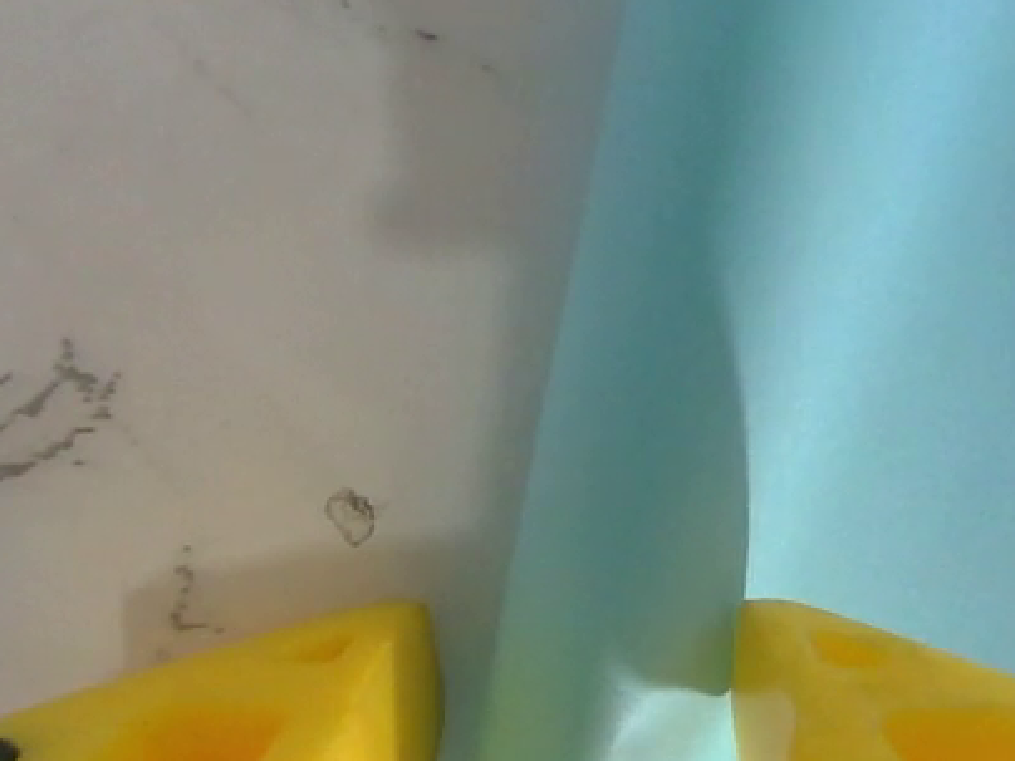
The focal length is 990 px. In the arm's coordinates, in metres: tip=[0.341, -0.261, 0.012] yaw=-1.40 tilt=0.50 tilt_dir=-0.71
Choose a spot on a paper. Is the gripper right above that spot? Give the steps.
Paper: at (953, 172)
Where the gripper would land: (582, 648)
Error right in the picture: about 0.042 m
Error up in the picture: about 0.044 m
Picture right, in the arm's axes = (cos(yaw), sin(yaw)) = (cos(-1.40), sin(-1.40)) = (0.170, -0.985)
Picture up, in the arm's axes = (-sin(yaw), cos(yaw)) = (0.985, 0.170)
Move = error right * picture right + error up * picture up = 0.042 * (0.170, -0.985) + 0.044 * (0.985, 0.170) = (0.050, -0.034) m
Goal = tip + move = (0.341, -0.261) + (0.050, -0.034) = (0.391, -0.295) m
Distance to move = sqrt(0.050^2 + (-0.034)^2) = 0.060 m
Lined up (within 0.02 m)? 0.060 >= 0.02, so no
